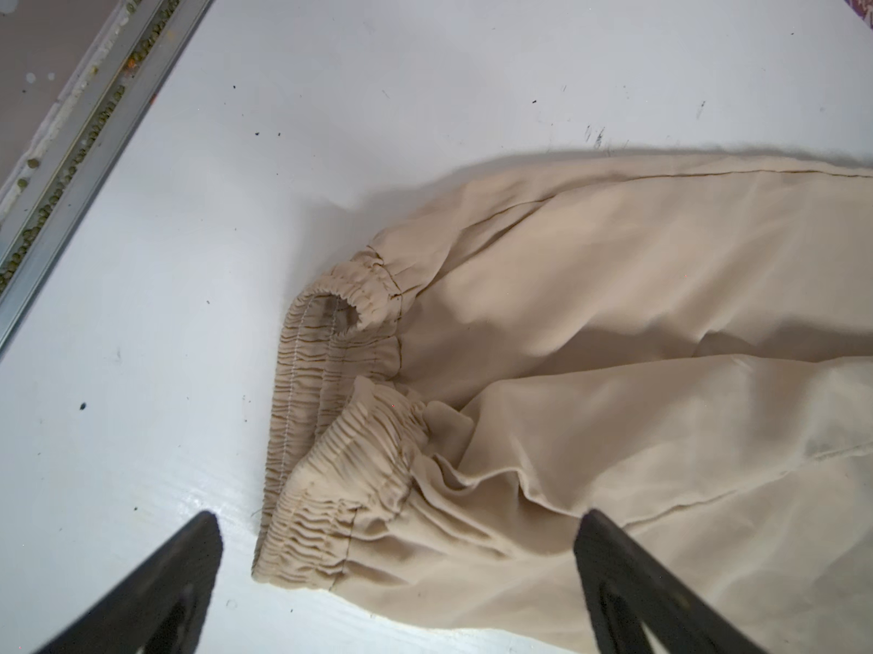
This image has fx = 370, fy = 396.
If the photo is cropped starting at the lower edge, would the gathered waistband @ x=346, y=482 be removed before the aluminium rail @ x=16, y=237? yes
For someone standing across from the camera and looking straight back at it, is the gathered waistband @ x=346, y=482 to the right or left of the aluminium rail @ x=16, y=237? left
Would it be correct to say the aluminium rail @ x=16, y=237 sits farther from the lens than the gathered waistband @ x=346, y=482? yes
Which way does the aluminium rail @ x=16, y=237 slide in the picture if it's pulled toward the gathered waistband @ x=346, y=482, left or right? right
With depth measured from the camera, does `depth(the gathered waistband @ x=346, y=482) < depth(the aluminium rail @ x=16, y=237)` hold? yes
